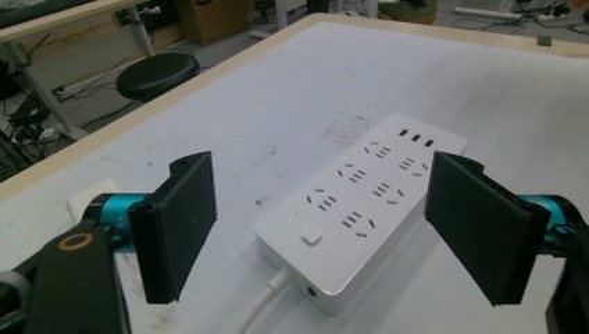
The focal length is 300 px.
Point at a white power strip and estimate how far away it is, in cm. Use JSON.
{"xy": [329, 233], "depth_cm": 23.2}
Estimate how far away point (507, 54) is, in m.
0.49
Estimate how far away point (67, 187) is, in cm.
34.0
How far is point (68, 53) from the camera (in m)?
1.50
